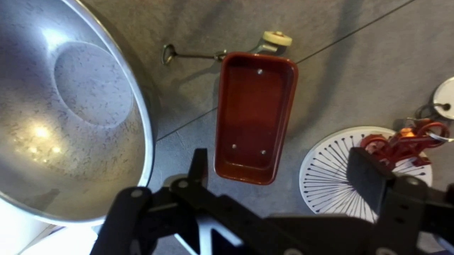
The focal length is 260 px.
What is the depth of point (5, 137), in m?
0.25
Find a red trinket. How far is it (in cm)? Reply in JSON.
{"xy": [408, 146], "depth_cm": 19.6}
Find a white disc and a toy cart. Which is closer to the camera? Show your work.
White disc: at (326, 177), depth ≈ 23.0 cm
Toy cart: at (254, 117), depth ≈ 19.4 cm
Compare the depths: 19.4 < 23.0
Closer to the camera: toy cart
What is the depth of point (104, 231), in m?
0.09
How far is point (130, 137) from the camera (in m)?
0.26
